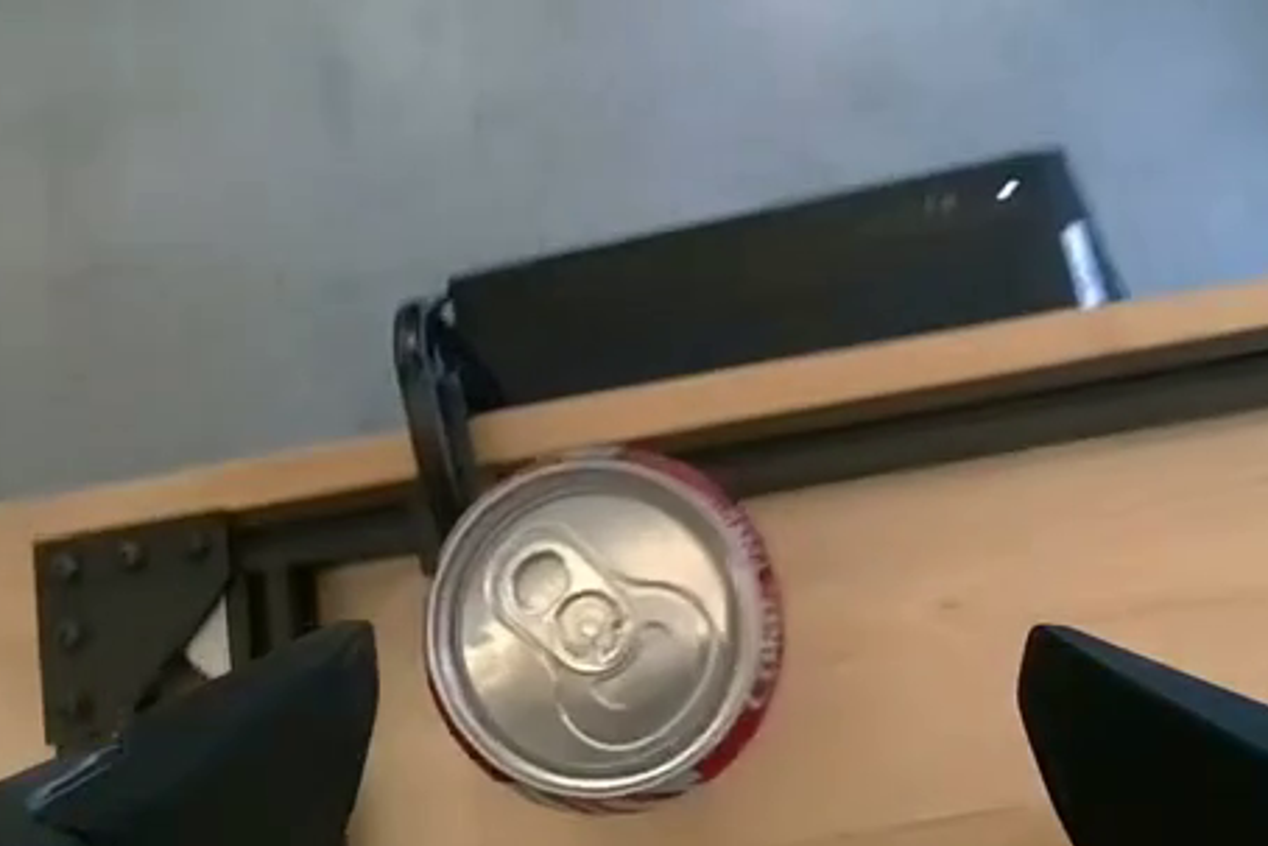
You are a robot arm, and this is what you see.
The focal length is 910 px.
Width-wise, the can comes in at 6.0 centimeters.
